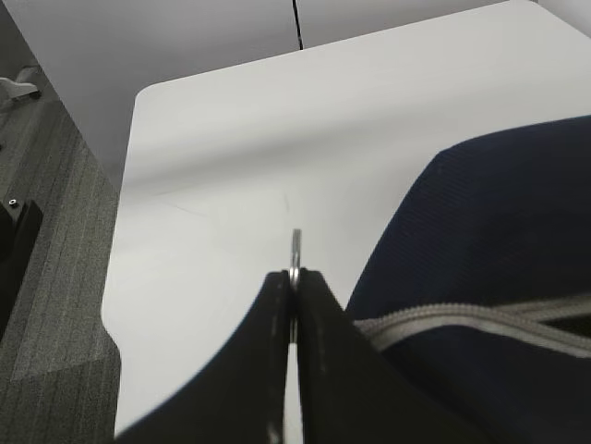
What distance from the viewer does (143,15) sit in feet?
2.338

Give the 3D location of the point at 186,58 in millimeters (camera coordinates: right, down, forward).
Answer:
(-189, -247, 771)

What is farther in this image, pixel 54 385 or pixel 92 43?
pixel 54 385

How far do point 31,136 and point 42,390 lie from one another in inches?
57.36

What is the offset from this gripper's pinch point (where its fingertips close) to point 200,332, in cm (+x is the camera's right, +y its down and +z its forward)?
(-8.0, 8.2, 26.0)

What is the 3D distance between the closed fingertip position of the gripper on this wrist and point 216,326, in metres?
0.280

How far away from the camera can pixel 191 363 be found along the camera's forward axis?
0.362 meters

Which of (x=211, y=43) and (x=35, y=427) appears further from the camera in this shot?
(x=35, y=427)

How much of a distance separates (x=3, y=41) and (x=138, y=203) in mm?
2685

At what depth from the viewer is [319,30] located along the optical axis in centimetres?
76.8

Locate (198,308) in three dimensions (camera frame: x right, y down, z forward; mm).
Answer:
(-87, 91, 398)

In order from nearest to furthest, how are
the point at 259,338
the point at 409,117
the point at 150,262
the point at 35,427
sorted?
the point at 259,338 < the point at 150,262 < the point at 409,117 < the point at 35,427

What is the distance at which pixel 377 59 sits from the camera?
0.664 meters

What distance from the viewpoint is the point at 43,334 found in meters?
1.366

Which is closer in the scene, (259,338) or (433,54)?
(259,338)

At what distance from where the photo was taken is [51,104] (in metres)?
2.459

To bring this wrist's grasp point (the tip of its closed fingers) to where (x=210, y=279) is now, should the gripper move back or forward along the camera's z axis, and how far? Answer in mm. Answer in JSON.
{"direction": "forward", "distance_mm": 297}

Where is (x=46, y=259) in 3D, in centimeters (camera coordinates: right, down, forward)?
(-87.8, 19.1, 159.8)

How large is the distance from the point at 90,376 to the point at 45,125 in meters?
1.549

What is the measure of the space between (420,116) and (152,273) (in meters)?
0.353

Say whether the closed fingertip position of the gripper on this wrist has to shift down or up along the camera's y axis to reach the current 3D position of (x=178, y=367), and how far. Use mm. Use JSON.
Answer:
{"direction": "down", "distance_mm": 104}

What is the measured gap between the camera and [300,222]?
0.450 metres

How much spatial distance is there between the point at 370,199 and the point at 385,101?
0.181m

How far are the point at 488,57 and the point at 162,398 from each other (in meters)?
0.573

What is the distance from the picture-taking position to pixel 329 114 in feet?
1.883

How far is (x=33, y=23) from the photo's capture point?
0.701 metres

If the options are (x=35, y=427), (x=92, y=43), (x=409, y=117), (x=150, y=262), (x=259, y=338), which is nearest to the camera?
(x=259, y=338)
